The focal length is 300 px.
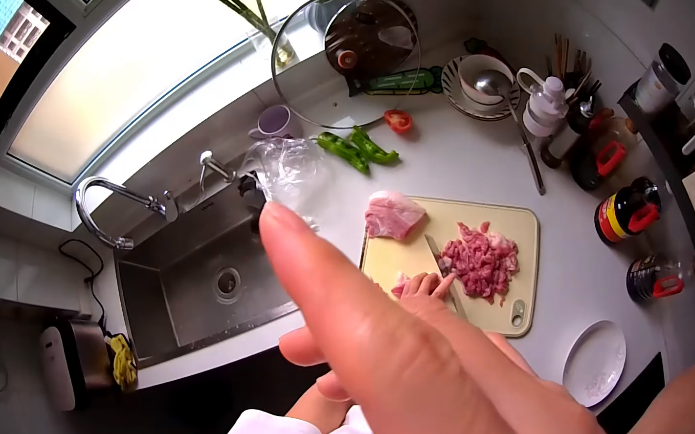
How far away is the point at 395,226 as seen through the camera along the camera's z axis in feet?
2.05

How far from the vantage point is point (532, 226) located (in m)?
0.59

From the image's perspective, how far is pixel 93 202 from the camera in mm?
801

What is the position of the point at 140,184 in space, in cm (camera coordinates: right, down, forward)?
(-61.7, -10.0, 74.8)

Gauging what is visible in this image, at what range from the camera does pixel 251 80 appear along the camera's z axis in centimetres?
68.1

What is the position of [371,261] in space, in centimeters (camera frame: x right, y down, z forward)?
(5.2, 9.4, 63.3)

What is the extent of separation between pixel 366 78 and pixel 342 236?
0.42m

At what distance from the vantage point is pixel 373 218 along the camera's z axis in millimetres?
649

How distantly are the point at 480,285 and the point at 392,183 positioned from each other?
301 millimetres

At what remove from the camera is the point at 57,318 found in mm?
594

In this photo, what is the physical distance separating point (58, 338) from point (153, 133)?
2.290 ft

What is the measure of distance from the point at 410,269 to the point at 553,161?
45.0cm

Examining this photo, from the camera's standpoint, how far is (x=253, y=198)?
823mm

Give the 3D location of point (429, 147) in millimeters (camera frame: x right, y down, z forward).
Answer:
(199, -167, 694)

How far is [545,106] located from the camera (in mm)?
467

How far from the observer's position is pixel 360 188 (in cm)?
70.2
